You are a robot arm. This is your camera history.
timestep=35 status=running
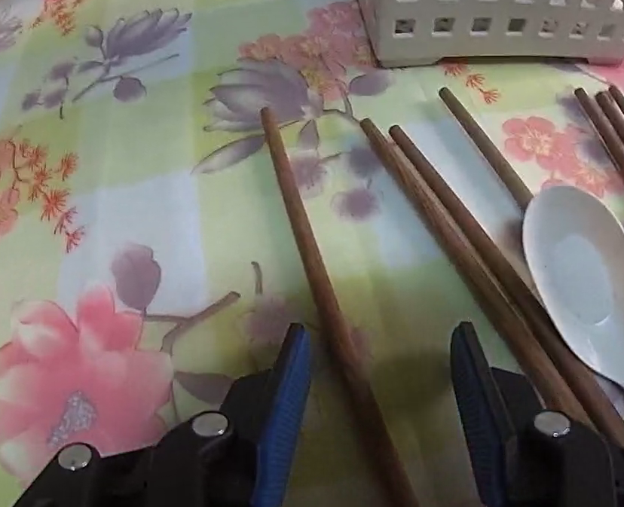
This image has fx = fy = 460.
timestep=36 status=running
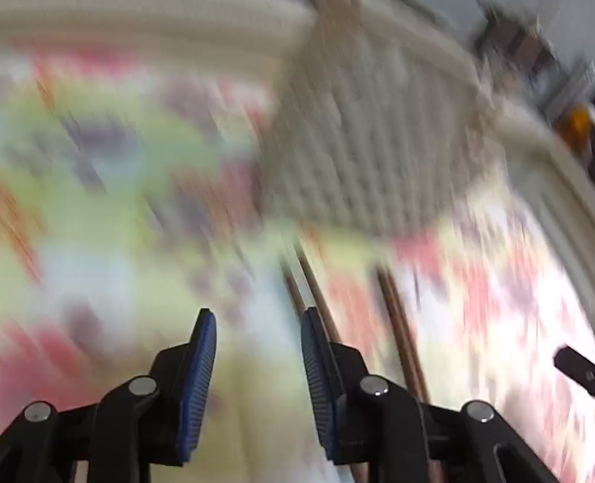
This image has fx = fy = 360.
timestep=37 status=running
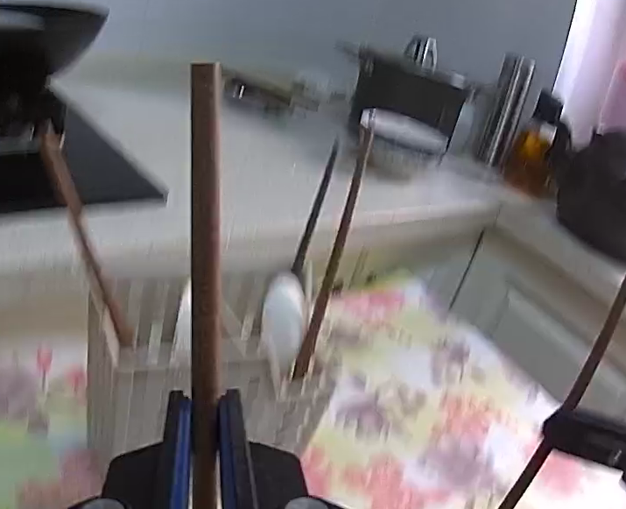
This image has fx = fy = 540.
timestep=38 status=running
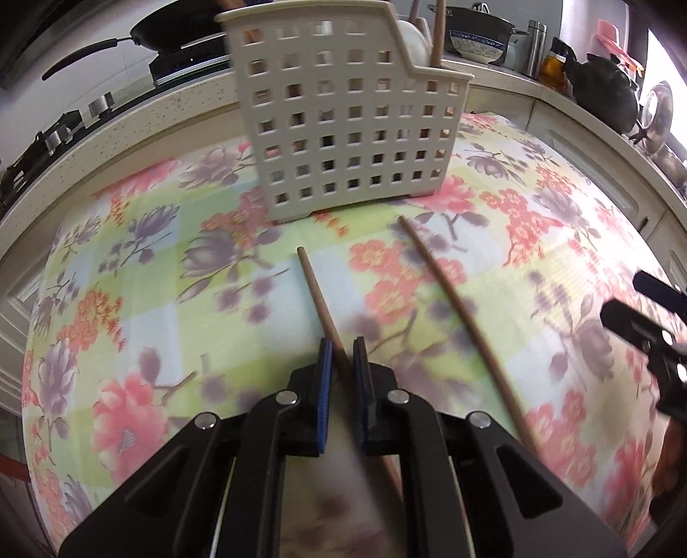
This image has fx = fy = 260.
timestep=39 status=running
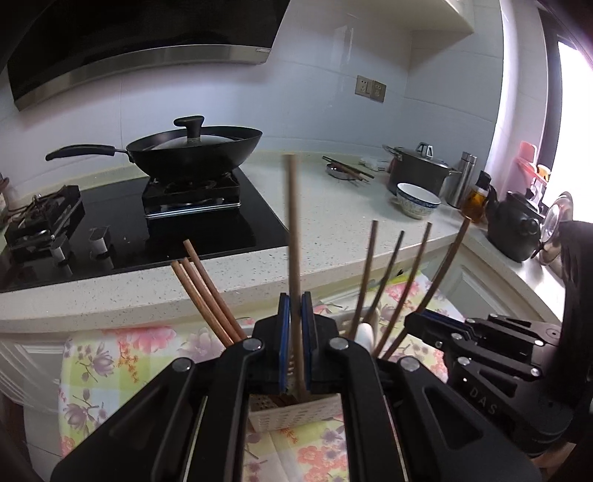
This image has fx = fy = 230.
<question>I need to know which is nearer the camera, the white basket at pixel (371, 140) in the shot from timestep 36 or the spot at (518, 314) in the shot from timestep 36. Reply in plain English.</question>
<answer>Looks like the white basket at pixel (371, 140) in the shot from timestep 36.</answer>
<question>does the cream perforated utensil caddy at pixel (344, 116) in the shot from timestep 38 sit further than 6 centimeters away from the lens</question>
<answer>yes</answer>
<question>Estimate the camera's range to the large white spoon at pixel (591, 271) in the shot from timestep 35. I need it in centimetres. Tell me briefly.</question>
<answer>12.2 centimeters, roughly.</answer>
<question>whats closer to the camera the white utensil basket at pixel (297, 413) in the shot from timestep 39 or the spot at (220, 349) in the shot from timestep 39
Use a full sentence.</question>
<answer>I'd say the white utensil basket at pixel (297, 413) in the shot from timestep 39.</answer>
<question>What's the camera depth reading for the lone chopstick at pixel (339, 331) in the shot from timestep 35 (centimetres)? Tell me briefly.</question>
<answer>Somewhere near 13.4 centimeters.</answer>
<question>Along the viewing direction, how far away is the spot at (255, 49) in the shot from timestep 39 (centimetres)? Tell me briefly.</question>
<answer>Looks like 48.6 centimeters.</answer>
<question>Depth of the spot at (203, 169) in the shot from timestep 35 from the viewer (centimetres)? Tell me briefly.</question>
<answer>About 16.9 centimeters from the camera.</answer>
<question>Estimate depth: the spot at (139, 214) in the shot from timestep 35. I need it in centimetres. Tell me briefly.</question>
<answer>I'd say 16.2 centimeters.</answer>
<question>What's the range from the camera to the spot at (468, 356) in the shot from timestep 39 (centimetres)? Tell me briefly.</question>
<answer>It's 9.1 centimeters away.</answer>
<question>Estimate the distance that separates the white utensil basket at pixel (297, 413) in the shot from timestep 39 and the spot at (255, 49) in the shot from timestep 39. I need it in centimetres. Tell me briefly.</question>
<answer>About 79.9 centimeters.</answer>
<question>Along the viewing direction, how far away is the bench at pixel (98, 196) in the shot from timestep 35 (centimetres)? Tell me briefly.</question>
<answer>Somewhere near 16.8 centimeters.</answer>
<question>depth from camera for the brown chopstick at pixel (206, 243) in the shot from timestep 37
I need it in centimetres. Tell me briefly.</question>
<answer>It's about 10.5 centimeters away.</answer>
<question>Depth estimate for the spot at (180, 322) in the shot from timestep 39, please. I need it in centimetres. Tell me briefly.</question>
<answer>Around 32.4 centimeters.</answer>
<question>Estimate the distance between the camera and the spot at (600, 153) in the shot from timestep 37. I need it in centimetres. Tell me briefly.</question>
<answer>About 76.4 centimeters.</answer>
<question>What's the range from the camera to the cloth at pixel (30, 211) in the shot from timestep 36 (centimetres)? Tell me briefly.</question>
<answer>Roughly 16.7 centimeters from the viewpoint.</answer>
